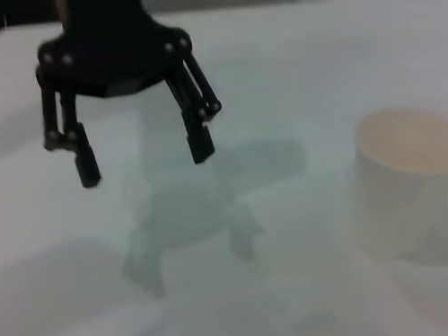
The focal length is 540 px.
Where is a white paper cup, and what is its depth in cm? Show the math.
Position in the image: (390, 210)
Endpoints: (403, 254), (415, 108)
Span in pixels = √((415 − 403)² + (254 − 108)²) = 146 px
True span ≈ 10.6 cm
Distance from the camera = focal length × true span ÷ span in pixels = 540 × 10.6 ÷ 146 = 39.2 cm
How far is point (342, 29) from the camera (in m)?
0.683
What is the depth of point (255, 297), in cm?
37.5
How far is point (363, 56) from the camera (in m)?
0.631
